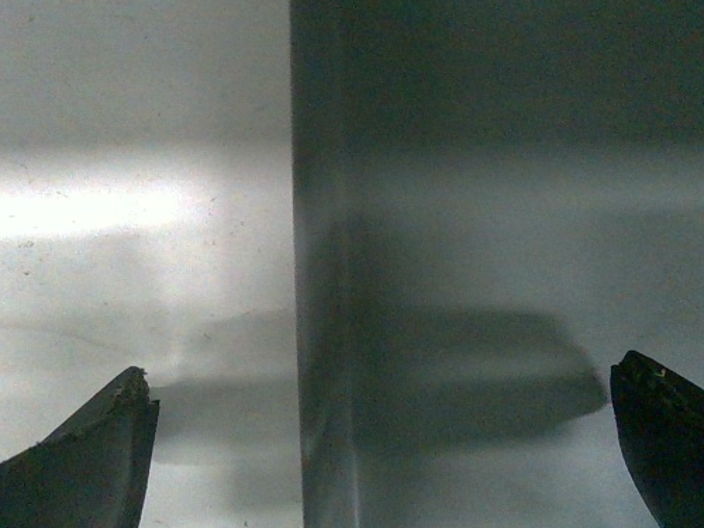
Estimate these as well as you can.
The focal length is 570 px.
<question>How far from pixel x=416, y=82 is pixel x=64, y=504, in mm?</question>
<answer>92 millimeters</answer>
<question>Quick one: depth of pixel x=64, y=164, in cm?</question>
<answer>10.5 centimeters</answer>
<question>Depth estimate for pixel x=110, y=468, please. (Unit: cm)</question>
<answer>8.4 centimeters</answer>
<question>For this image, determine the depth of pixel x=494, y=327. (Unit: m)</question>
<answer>0.113 meters</answer>
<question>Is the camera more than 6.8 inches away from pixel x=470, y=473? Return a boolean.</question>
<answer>false</answer>
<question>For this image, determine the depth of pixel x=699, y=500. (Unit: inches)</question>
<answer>3.5 inches</answer>
